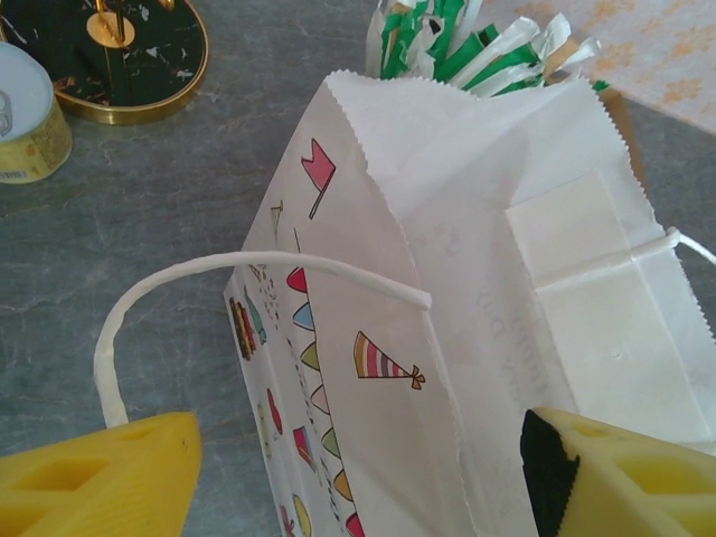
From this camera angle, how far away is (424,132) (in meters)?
0.141

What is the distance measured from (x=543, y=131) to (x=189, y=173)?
304mm

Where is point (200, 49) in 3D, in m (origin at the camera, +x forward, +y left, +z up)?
(0.394, 0.137, 0.198)

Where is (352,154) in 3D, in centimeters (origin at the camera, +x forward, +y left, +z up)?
(12.5, 0.0, 3.3)

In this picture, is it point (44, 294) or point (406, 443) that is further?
point (44, 294)

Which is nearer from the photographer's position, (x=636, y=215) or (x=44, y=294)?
(x=636, y=215)

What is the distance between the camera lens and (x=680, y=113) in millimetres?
708

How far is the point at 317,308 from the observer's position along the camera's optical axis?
161 millimetres

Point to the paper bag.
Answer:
[470,224]

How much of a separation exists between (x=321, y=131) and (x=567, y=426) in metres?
0.100

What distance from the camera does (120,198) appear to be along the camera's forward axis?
0.352 metres

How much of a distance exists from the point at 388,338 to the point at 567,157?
0.331ft

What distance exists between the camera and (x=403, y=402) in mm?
126

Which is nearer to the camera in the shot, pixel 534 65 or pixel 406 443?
pixel 406 443

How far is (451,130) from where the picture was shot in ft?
0.484

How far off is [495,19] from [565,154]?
1.690 feet

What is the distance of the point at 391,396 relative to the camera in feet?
0.429

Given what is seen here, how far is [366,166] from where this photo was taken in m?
0.122
